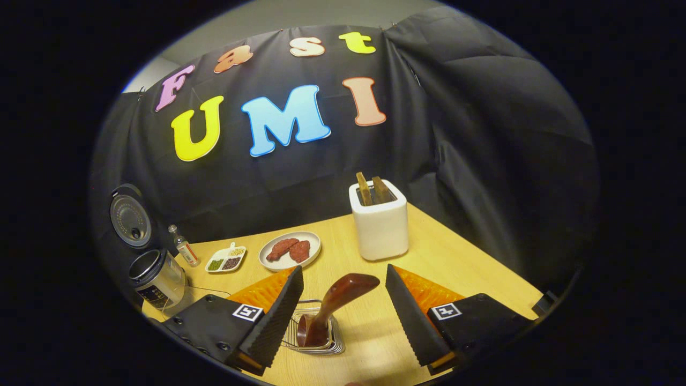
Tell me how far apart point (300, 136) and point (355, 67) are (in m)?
0.53

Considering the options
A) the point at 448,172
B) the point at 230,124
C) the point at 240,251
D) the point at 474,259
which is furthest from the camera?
the point at 448,172

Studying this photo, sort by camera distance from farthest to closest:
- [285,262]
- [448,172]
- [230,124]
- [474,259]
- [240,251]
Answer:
[448,172] → [230,124] → [240,251] → [285,262] → [474,259]

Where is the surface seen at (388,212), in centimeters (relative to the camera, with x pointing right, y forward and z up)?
(8.7, 33.2, -3.4)

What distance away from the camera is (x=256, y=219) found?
0.72 metres

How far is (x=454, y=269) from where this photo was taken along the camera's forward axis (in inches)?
11.26

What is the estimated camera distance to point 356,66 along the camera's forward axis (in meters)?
0.66

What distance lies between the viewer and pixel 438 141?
742 millimetres

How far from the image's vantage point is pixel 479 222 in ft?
1.90

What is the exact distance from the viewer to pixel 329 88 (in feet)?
2.17

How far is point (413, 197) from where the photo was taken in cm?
85.5

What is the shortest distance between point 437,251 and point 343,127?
66.4 centimetres

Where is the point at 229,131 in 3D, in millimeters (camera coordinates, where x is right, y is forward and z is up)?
(-515, 591, 332)

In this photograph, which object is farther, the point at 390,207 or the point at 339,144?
the point at 339,144

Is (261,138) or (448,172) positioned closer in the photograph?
(261,138)

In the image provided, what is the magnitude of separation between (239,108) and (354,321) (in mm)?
927

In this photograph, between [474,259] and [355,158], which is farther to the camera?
[355,158]

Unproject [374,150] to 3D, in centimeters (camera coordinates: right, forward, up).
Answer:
(14.0, 78.3, 24.5)

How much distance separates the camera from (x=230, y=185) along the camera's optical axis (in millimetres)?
650

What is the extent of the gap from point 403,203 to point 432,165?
61.3cm

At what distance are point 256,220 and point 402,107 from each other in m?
0.94

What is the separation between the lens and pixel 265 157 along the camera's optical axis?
0.67 meters

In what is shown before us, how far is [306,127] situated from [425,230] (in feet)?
2.10
